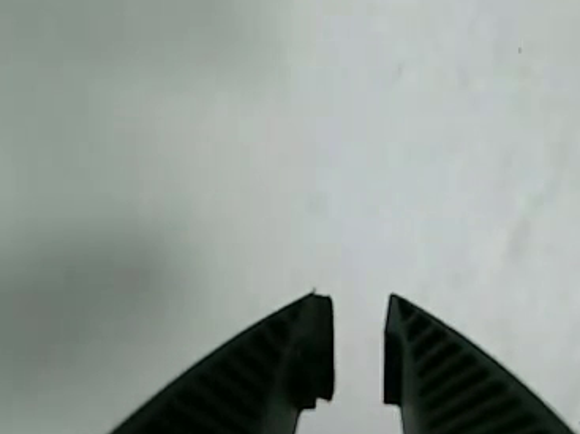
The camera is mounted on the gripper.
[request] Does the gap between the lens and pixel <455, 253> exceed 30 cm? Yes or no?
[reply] no
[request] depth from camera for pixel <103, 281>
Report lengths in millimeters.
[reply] About 196 mm.
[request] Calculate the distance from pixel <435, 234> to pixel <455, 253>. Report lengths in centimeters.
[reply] I'd say 0.7 cm.
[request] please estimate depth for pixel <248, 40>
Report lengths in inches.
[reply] That's 6.8 in.
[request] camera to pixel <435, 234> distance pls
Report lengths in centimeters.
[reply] 17.9 cm or so.
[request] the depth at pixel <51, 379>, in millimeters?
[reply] I'd say 208 mm.
